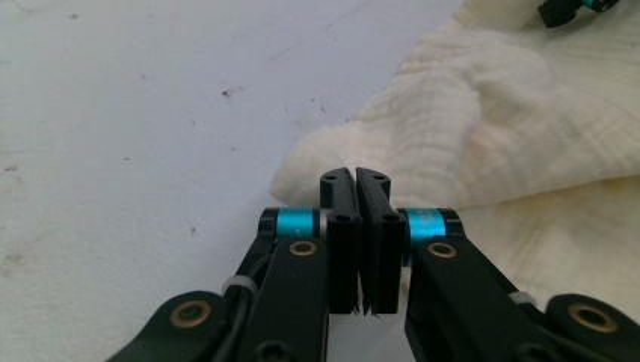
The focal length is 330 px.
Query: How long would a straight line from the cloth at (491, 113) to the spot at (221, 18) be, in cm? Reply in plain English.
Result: 19.9 centimeters
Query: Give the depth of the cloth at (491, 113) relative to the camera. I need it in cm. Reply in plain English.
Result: 14.8 centimeters.
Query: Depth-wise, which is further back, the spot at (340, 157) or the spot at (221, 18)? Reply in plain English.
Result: It would be the spot at (221, 18).
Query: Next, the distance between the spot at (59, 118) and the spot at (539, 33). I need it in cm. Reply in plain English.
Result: It comes to 30.8 centimeters.
